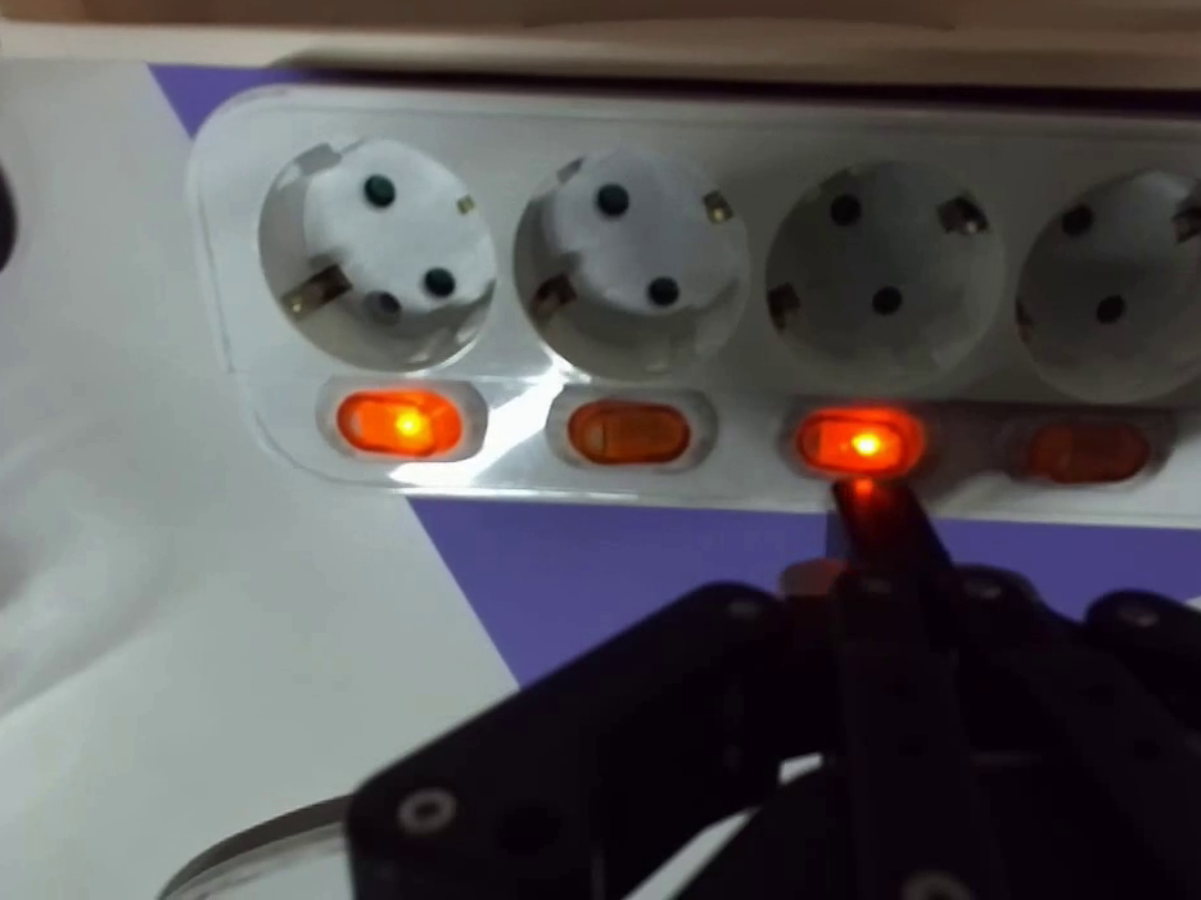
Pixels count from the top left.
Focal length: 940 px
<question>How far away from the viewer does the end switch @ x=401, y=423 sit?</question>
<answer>Approx. 17.0 cm.</answer>
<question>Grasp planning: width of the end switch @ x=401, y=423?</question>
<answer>Approx. 1.3 cm.</answer>
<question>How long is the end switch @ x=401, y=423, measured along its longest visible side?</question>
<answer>Approx. 2.4 cm.</answer>
